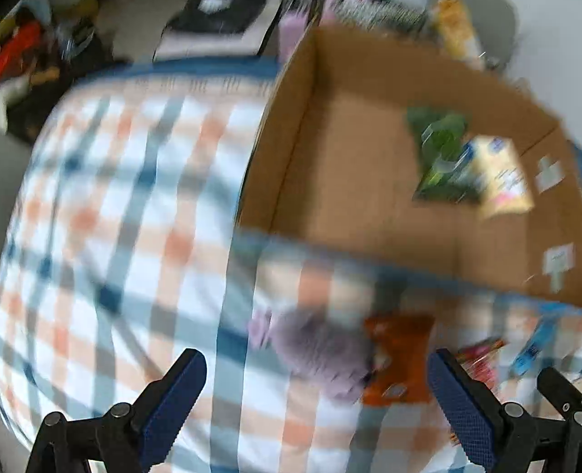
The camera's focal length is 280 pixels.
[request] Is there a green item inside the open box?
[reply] Yes, there is
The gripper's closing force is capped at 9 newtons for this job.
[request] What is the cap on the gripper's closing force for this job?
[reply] The closing force is capped at 9 newtons.
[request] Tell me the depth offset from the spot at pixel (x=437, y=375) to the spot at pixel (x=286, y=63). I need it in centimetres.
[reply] 12.6 centimeters
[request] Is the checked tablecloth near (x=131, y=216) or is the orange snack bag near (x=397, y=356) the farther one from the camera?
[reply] The checked tablecloth
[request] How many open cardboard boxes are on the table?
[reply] One
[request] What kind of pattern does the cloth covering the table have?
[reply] A checked pattern
